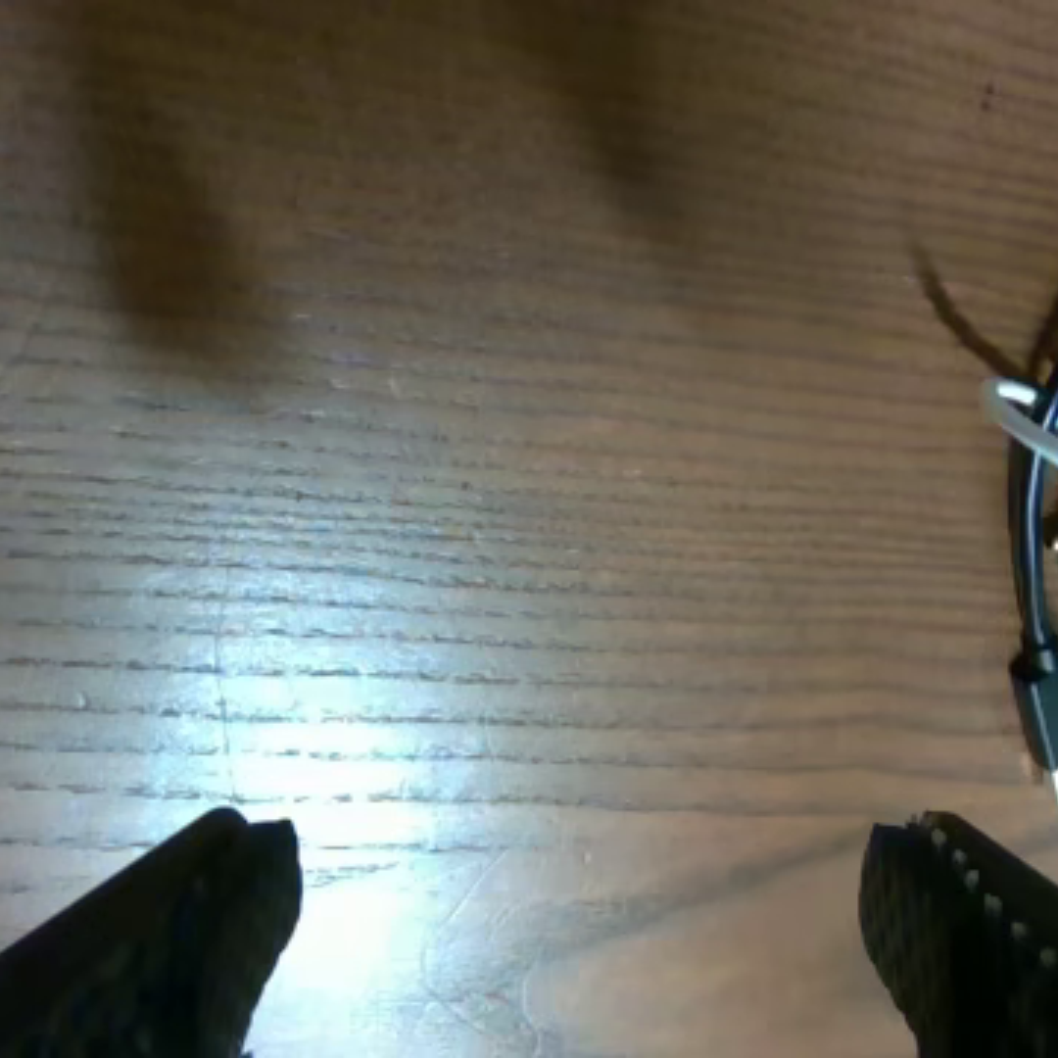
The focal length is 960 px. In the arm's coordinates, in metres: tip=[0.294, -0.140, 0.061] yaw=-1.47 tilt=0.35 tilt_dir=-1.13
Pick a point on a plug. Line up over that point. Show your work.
Plug: at (1044, 665)
Spot straight below the gripper: (437, 592)
Gap right in the picture ≈ 0.129 m
Gap up in the picture ≈ -0.031 m
Picture right, in the arm's axes = (cos(yaw), sin(yaw)) = (cos(-1.47), sin(-1.47)) = (0.101, -0.995)
Picture up, in the arm's axes = (-sin(yaw), cos(yaw)) = (0.995, 0.101)
Move = gap right × picture right + gap up × picture up = 0.129 × (0.101, -0.995) + (-0.031) × (0.995, 0.101) = (-0.018, -0.131) m
Target = tip + move = (0.294, -0.140) + (-0.018, -0.131) = (0.276, -0.271) m
Distance to move = √((-0.018)² + (-0.131)²) = 0.132 m
Lined up already (within 0.02 m)? 0.132 ≥ 0.02, so no
